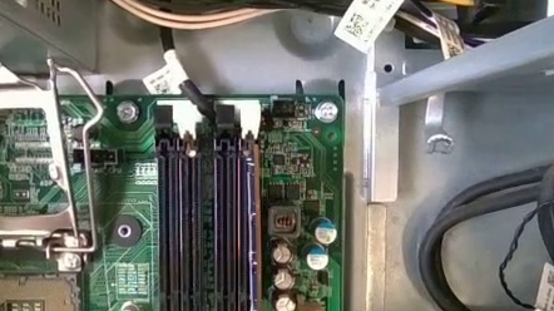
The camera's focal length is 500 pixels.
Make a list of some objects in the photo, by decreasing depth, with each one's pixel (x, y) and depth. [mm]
1. black cable: [514, 179]; 185 mm
2. metal bracket: [385, 62]; 184 mm

